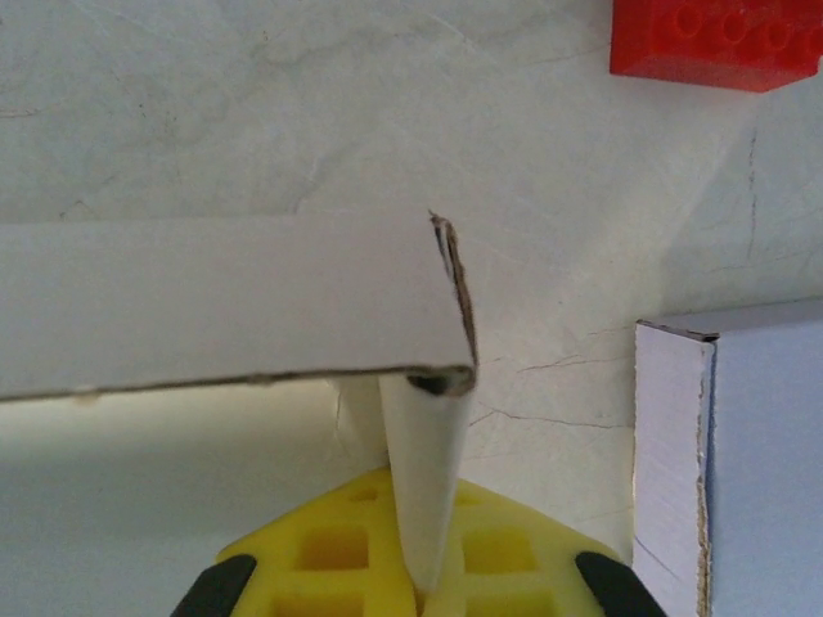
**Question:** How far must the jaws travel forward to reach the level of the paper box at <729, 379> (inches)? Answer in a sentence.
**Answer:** The paper box at <729, 379> lies ahead of the gripper tips, along the gripper axis, by 2.1 in.

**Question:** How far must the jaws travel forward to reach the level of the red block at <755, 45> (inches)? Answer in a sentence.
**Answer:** The red block at <755, 45> lies ahead of the gripper tips, along the gripper axis, by 4.2 in.

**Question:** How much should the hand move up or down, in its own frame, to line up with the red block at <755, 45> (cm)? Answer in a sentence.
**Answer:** The gripper's vertical error to the red block at <755, 45>, expressed in its own frame, is 7.7 cm up.

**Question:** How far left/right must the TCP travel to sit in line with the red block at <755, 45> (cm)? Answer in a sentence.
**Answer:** Laterally, the red block at <755, 45> lies away from the gripper tips by 10.5 cm right.

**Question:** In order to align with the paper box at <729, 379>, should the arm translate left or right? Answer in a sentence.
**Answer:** To center on the paper box at <729, 379>, the arm must translate right.

